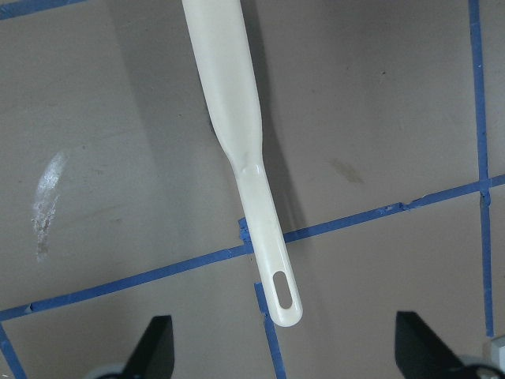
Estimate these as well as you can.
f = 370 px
Compared with the fingertips, the brush handle at (216, 27) sits off to the side by 0.038 meters left.
Along the tool axis, the brush handle at (216, 27) sits beyond the tool tip by 0.106 meters.
